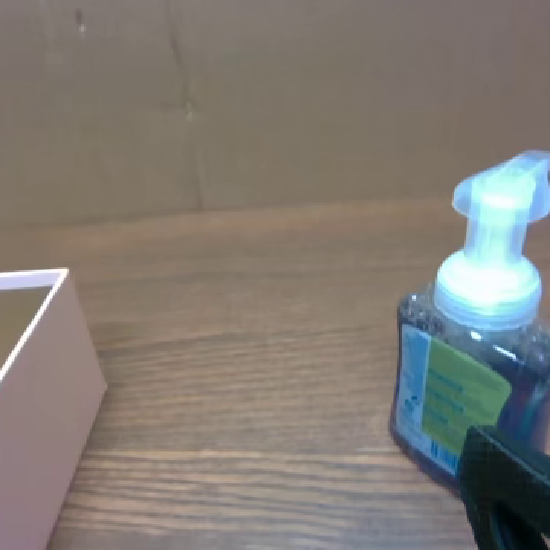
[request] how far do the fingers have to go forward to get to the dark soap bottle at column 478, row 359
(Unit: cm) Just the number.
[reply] 10.8
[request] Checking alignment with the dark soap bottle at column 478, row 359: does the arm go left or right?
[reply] right
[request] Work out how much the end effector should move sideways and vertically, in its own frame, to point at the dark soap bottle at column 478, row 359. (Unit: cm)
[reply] 11.3 right, 5.2 down
